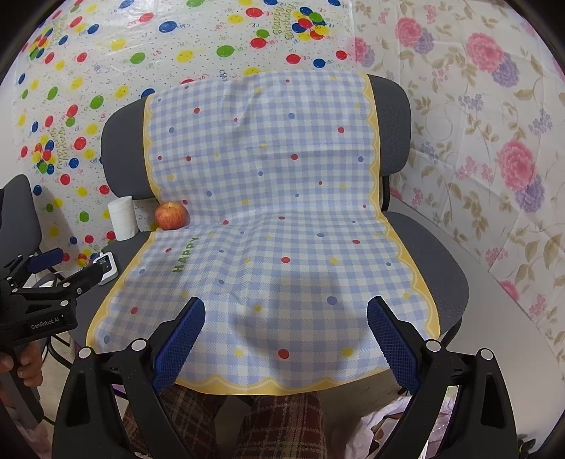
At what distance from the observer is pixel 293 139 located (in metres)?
0.452

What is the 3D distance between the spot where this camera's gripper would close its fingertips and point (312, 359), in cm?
17.3

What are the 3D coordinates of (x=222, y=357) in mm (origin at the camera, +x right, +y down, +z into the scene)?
(-84, 160, 258)

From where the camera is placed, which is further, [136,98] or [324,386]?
[136,98]

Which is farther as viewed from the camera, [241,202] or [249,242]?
[241,202]

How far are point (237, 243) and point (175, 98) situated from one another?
0.384 m

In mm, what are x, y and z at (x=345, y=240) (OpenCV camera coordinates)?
(119, 1, 418)

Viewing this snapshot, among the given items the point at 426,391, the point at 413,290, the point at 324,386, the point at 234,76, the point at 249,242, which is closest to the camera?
the point at 426,391

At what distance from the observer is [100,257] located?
378 millimetres

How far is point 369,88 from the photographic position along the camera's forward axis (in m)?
0.402

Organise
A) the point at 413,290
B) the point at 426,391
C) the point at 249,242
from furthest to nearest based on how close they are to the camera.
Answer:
the point at 249,242 > the point at 413,290 > the point at 426,391

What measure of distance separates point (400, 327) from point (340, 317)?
0.699ft

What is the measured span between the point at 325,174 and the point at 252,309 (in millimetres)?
356

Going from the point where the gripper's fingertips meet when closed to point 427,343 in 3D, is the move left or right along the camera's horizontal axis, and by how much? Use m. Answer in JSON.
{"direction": "right", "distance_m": 0.054}

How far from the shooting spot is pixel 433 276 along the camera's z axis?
31.2 centimetres

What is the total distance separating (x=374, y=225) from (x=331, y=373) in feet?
1.067

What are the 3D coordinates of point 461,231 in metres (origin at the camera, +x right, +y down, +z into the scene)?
(0.476, -0.023, 0.446)

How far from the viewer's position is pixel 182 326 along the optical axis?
82 mm

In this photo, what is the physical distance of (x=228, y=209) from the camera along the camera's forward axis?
0.522 metres

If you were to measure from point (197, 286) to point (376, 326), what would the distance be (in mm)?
291

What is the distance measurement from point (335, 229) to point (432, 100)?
1.509 ft

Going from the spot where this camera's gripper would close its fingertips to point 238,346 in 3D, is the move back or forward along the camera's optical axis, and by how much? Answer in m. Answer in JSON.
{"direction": "forward", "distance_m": 0.138}

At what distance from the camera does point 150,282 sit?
343 mm

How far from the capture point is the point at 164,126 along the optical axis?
0.409 m

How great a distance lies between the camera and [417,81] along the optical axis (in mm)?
405

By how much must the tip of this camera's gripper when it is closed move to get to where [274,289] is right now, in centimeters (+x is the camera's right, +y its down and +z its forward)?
(-1.6, 3.6, 18.7)
